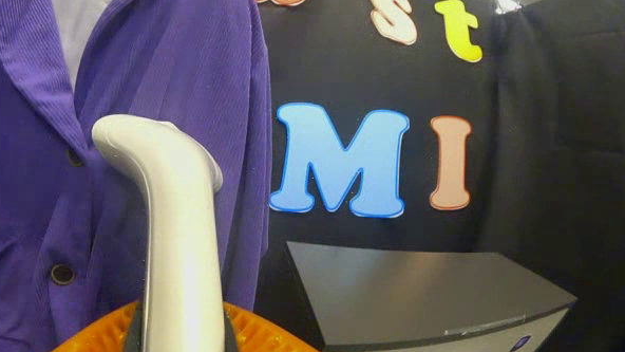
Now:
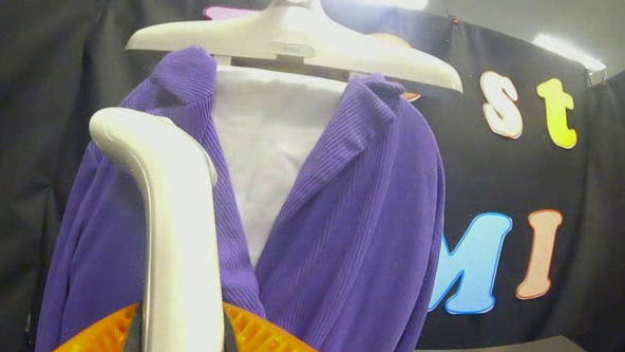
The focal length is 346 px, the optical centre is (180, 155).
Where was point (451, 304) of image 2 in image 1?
[355, 205]
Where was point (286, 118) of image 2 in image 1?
out of view
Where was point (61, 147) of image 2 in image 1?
out of view
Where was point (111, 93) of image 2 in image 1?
hidden
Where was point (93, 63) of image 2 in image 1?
out of view
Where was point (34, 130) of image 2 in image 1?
out of view
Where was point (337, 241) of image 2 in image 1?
[143, 59]
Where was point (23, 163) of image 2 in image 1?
out of view
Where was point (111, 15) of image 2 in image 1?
out of view
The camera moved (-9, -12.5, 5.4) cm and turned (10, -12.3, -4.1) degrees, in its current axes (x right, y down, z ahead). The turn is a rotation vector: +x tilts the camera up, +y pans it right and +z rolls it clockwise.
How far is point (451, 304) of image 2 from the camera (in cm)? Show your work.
Same point in image 1: (355, 205)
Lens distortion: too large to triangulate
Depth ≈ 56.0 cm
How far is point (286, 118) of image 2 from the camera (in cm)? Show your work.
Same point in image 1: out of view, so can't triangulate
Depth ≈ 30.4 cm
